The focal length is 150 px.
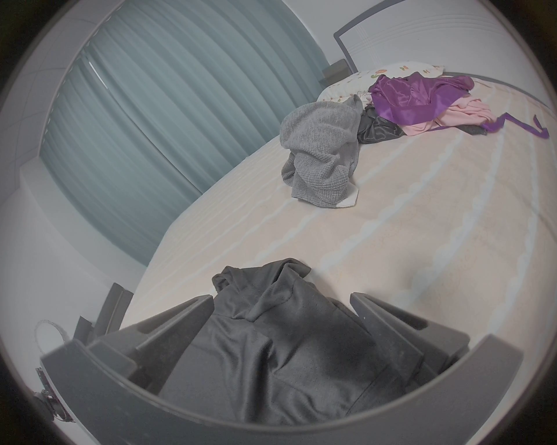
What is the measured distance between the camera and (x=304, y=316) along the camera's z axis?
117 millimetres

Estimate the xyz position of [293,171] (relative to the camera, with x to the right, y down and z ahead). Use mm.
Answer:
(35, -119, 336)

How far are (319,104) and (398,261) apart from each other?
296mm

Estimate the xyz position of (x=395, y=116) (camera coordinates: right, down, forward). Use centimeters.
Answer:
(22.7, -20.6, 20.4)

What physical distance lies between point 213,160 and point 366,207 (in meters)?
1.372

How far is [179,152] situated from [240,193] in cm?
111.3

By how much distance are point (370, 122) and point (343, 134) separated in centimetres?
10.5

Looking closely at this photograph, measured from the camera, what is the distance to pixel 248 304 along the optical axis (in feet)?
0.530

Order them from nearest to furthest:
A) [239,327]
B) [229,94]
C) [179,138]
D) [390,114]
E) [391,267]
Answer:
[391,267], [239,327], [390,114], [229,94], [179,138]

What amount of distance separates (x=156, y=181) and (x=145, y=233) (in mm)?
760

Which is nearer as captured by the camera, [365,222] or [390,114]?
[365,222]

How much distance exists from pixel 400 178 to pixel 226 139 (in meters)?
1.331

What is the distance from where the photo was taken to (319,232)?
7.49 inches

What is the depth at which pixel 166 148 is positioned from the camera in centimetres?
106.4

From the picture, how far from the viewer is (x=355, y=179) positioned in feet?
0.716

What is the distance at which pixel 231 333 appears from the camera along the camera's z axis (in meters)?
0.154

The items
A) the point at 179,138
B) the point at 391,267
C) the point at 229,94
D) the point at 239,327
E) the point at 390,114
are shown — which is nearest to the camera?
the point at 391,267

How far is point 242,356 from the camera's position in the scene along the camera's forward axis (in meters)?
0.127

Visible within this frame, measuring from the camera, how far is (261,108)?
1058 millimetres

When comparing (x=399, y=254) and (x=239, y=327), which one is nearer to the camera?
(x=399, y=254)

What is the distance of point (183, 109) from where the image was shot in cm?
92.3

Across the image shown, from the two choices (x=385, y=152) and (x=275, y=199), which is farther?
(x=275, y=199)

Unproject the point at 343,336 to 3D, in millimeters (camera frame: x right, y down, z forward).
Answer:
(52, 90, 96)
